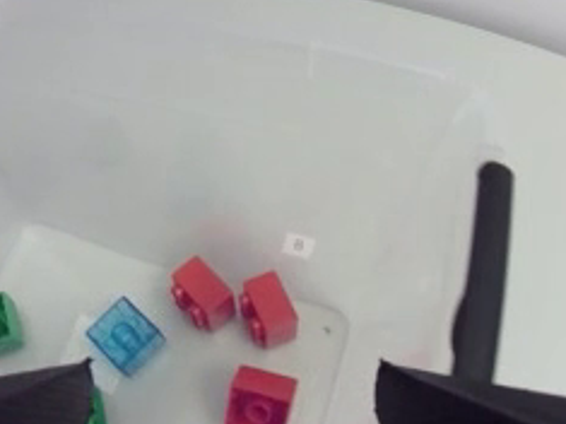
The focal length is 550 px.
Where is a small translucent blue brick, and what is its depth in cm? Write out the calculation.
Location: (126, 336)
Edges: (104, 315), (148, 359)
Span in pixels = sqrt((148 - 104)^2 + (359 - 315)^2) = 62 px
Actual span: about 3.6 cm
Distance from the camera = focal length * actual span / span in pixels = 550 * 3.6 / 62 = 31.9 cm
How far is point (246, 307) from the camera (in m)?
0.299
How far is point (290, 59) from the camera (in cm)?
19.3
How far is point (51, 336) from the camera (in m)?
0.323
